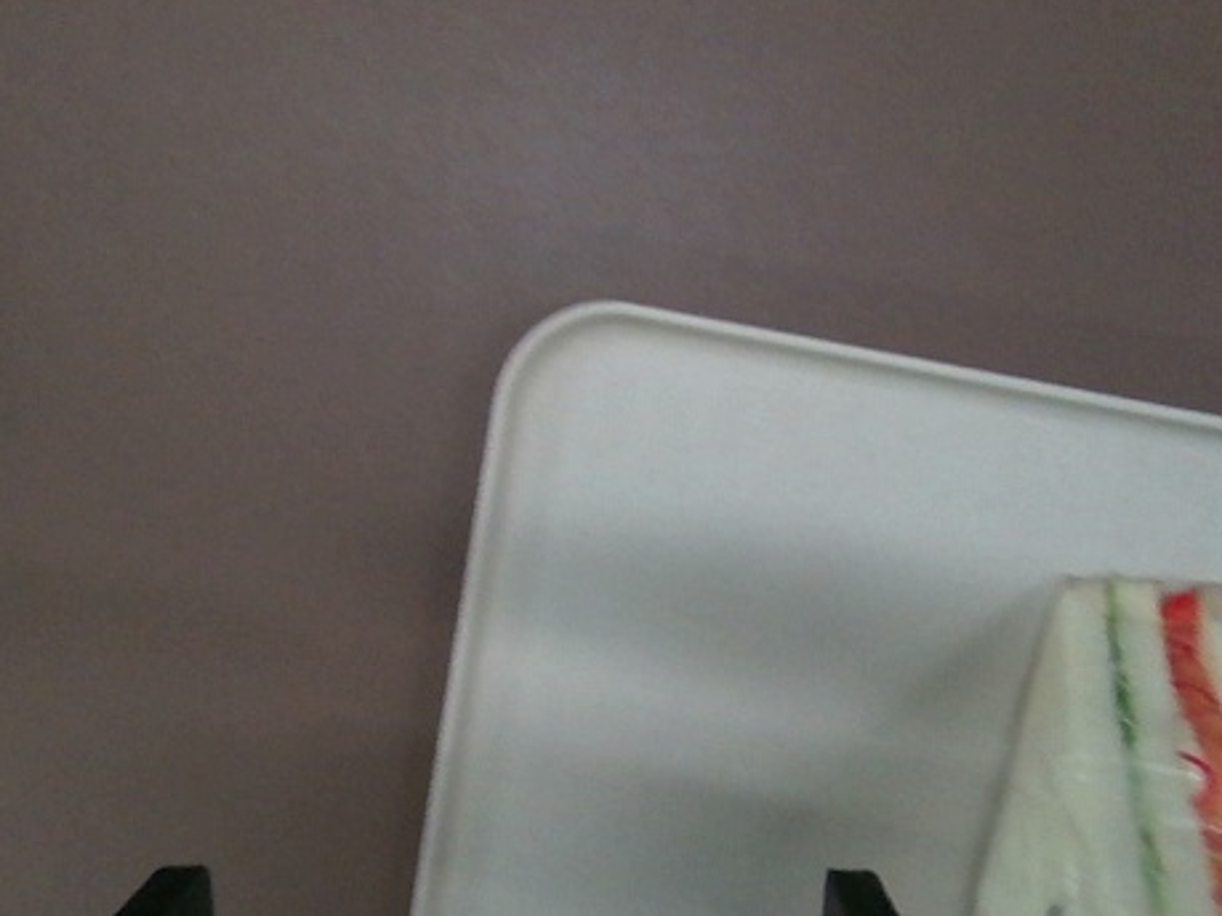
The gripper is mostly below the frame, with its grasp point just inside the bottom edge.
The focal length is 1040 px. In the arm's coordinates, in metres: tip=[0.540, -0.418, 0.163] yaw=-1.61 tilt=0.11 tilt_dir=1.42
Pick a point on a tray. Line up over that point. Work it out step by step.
Tray: at (704, 672)
Spot straight below the gripper: (620, 641)
Offset right in the image ≈ 0.025 m
Offset up in the image ≈ -0.009 m
Image right, in the arm's axes = (cos(yaw), sin(yaw)) = (cos(-1.61), sin(-1.61)) = (-0.039, -0.999)
Image up, in the arm's axes = (-sin(yaw), cos(yaw)) = (0.999, -0.039)
Move = offset right × image right + offset up × image up = 0.025 × (-0.039, -0.999) + (-0.009) × (0.999, -0.039) = (-0.010, -0.025) m
New position = tip + move = (0.540, -0.418) + (-0.010, -0.025) = (0.530, -0.443) m
Length of the move = √((-0.010)² + (-0.025)²) = 0.027 m
Already lined up (within 0.02 m)? 0.027 ≥ 0.02, so no
